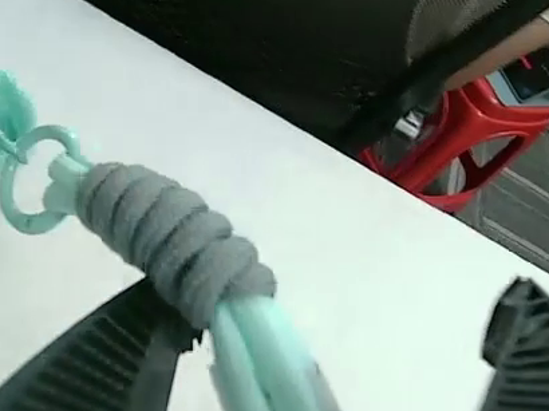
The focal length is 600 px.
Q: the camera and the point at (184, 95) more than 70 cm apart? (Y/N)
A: N
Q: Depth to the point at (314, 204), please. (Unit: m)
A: Its depth is about 0.456 m.
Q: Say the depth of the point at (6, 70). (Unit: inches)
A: About 15.8 in from the camera.
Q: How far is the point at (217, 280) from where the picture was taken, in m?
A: Close to 0.113 m.
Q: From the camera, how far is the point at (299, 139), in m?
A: About 0.483 m from the camera.
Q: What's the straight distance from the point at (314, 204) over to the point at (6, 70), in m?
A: About 0.238 m, straight-line.
